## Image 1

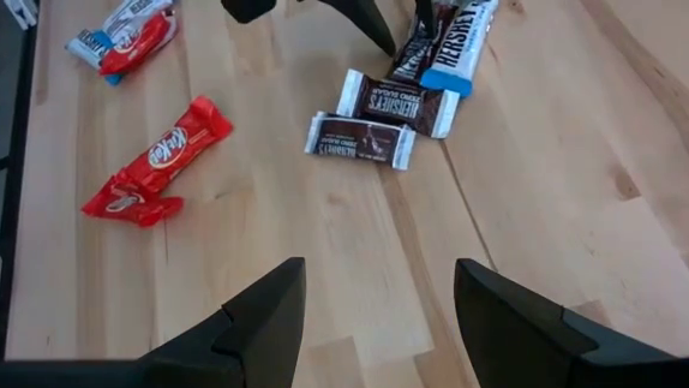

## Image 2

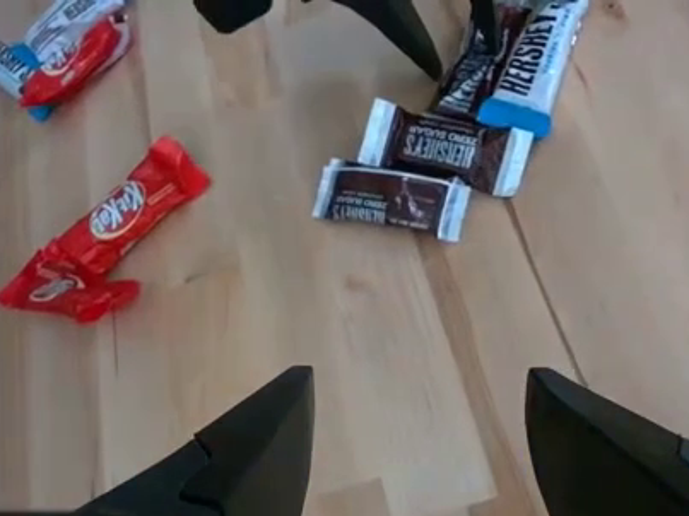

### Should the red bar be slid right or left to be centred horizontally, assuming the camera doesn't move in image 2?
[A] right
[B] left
A

